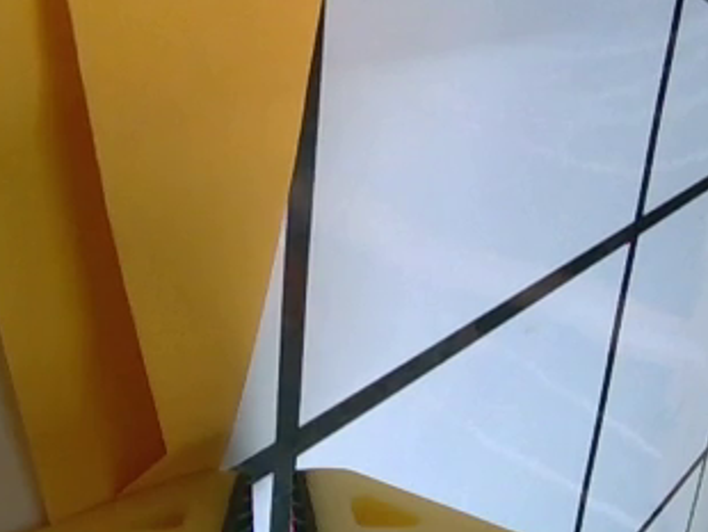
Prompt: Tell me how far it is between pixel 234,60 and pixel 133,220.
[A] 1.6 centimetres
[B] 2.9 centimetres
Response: [A]

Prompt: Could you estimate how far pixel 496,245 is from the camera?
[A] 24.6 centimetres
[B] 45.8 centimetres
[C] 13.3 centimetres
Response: [C]

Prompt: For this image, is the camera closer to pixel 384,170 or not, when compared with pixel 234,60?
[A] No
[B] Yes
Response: [A]

